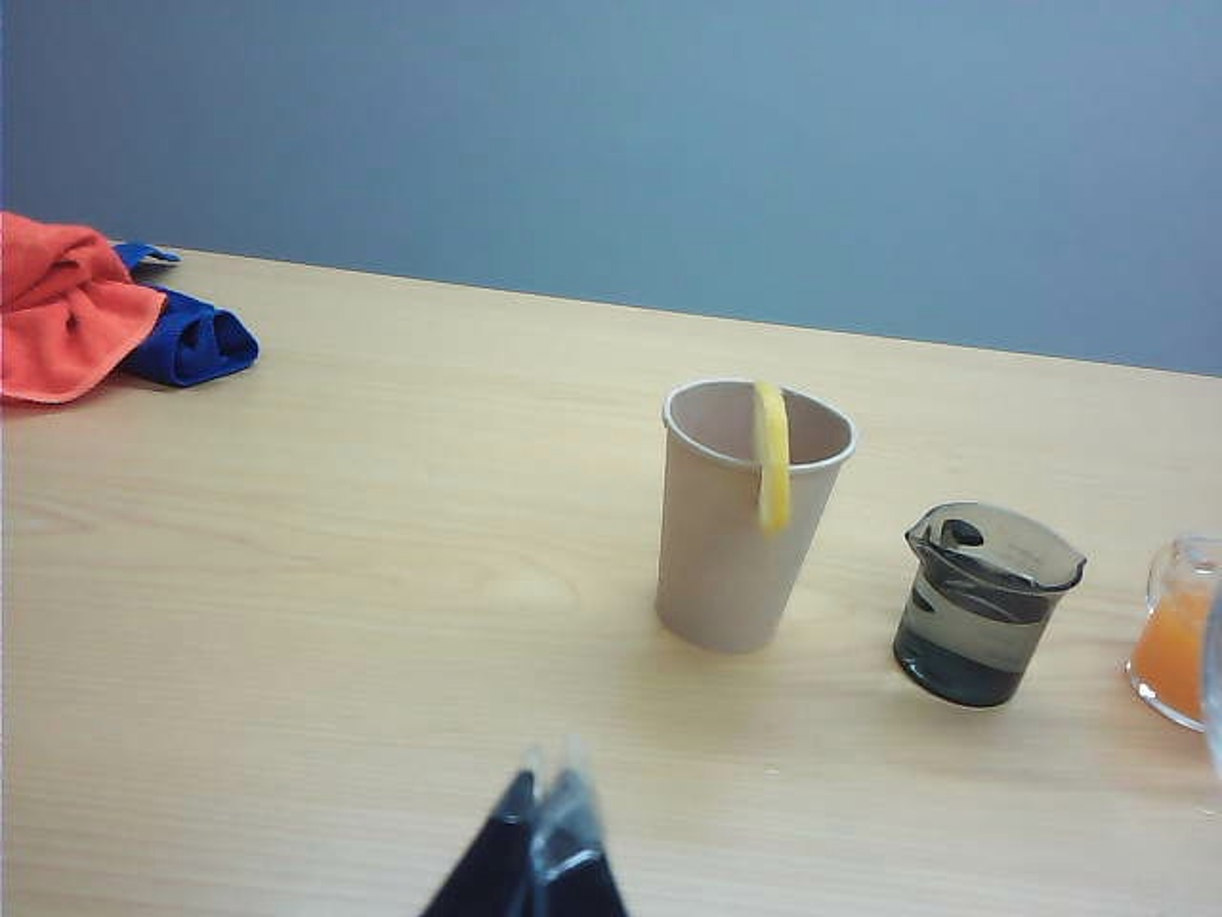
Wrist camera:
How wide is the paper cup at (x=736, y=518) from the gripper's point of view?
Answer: around 5.8 centimetres
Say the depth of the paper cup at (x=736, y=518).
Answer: around 30.5 centimetres
